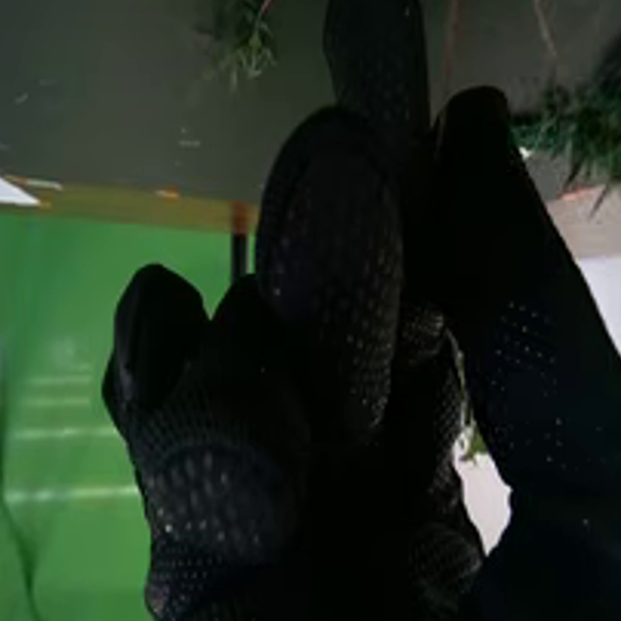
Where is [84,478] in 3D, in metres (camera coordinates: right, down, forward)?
(-0.774, 0.323, 1.181)

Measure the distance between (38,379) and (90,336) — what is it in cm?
17.2

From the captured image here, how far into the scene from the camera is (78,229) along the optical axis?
116.6 cm

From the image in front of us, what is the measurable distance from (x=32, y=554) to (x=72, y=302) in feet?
1.580

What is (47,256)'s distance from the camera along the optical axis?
3.760ft

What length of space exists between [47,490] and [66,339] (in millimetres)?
287

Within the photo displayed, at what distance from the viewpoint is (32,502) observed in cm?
113.4

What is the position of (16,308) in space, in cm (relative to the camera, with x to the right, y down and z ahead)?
(-95.2, -0.3, 112.3)

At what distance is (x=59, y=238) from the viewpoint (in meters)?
1.154

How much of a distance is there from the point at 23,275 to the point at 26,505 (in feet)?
1.392

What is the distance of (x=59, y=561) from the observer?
115.7 centimetres

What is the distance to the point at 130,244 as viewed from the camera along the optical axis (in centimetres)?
120.5

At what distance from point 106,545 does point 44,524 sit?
0.624 ft

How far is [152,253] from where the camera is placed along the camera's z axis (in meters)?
1.217

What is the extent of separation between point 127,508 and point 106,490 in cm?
7.9

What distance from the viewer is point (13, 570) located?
111.4 centimetres

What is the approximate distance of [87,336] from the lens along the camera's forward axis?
3.870ft

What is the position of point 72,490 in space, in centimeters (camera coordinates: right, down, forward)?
(-80.9, 34.3, 117.0)
